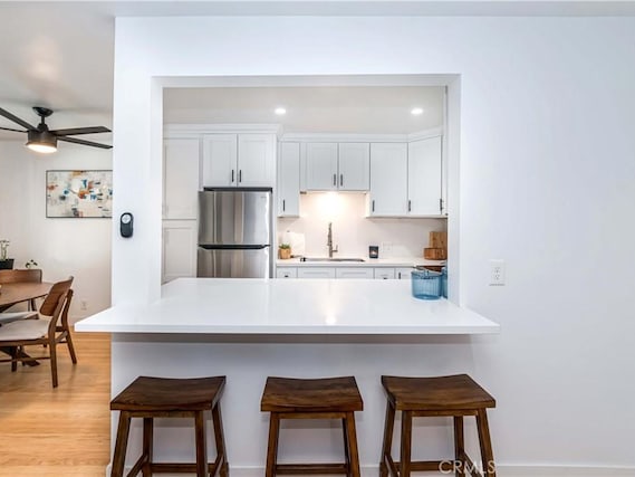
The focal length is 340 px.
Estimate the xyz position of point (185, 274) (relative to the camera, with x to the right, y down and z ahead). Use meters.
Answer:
(-1.35, 0.37, 3.51)

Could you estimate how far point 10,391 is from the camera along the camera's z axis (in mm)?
2589

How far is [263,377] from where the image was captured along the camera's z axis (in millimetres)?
1632

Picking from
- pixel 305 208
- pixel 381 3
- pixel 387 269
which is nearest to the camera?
pixel 381 3

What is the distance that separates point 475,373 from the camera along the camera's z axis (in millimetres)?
1637

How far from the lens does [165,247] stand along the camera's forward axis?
3540 millimetres

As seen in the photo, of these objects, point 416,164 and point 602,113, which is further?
point 416,164

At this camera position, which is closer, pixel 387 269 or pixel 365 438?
pixel 365 438

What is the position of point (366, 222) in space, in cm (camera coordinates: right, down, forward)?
(60, -19, 422)

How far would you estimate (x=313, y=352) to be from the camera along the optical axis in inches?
64.4

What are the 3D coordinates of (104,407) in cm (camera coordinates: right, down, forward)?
(-150, 118, 239)

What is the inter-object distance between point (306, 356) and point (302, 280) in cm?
63

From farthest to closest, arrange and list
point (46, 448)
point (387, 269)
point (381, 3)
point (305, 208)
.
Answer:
1. point (305, 208)
2. point (387, 269)
3. point (46, 448)
4. point (381, 3)

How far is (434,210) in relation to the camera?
12.1ft

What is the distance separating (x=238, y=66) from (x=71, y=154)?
3.67m

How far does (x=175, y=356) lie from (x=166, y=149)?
2.59 m

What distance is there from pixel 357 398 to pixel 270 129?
2883 millimetres

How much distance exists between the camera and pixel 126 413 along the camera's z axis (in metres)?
1.30

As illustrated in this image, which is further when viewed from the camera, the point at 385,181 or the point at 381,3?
the point at 385,181

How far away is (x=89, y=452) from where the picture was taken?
6.22ft

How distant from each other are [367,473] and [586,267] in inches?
55.7

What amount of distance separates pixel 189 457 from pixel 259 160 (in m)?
2.68

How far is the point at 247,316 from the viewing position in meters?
1.34
